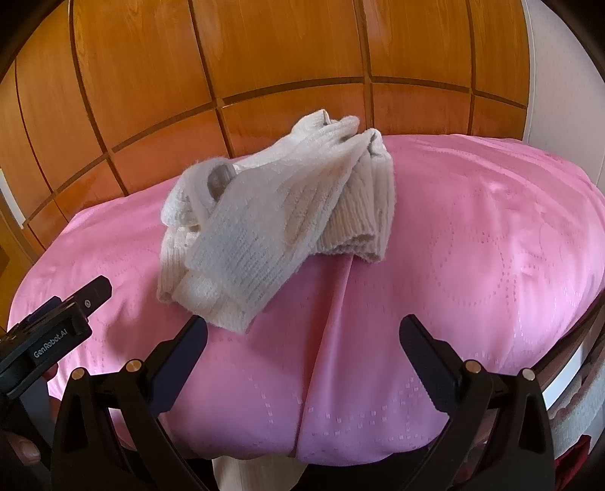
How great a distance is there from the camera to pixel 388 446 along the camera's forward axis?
0.113 m

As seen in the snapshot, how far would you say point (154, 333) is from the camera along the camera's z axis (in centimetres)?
19.4

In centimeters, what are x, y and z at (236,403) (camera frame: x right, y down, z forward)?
(-5.1, 11.3, 14.5)

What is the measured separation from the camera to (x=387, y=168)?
12.10 inches

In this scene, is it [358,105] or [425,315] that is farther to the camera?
[358,105]

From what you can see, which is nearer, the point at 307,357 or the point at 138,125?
the point at 307,357

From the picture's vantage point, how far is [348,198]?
7.84 inches

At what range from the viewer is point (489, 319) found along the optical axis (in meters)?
0.153

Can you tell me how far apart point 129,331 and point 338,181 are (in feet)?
0.918

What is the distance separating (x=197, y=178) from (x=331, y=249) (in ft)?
0.414

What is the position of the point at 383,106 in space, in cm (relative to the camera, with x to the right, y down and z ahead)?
(21.8, -40.5, 50.6)

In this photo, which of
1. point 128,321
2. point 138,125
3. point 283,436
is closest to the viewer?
point 283,436

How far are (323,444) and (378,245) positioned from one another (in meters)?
0.167

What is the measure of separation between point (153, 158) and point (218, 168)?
533 mm

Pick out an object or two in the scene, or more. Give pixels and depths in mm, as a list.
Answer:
- cream knitted garment (272, 212): 184 mm

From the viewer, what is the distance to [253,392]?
5.94 inches

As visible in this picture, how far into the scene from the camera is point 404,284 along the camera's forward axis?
0.193 metres

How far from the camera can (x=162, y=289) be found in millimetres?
194
